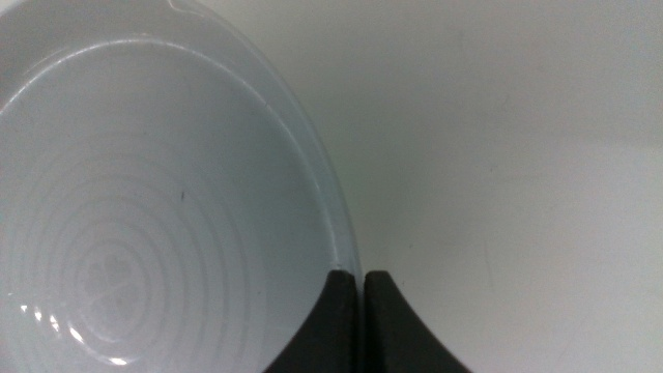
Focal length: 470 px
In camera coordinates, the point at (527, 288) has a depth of 18.1 centimetres.
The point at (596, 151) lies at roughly 18.5 centimetres from the camera.
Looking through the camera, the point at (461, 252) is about 18.8 centimetres away.
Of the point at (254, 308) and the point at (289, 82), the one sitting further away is the point at (289, 82).
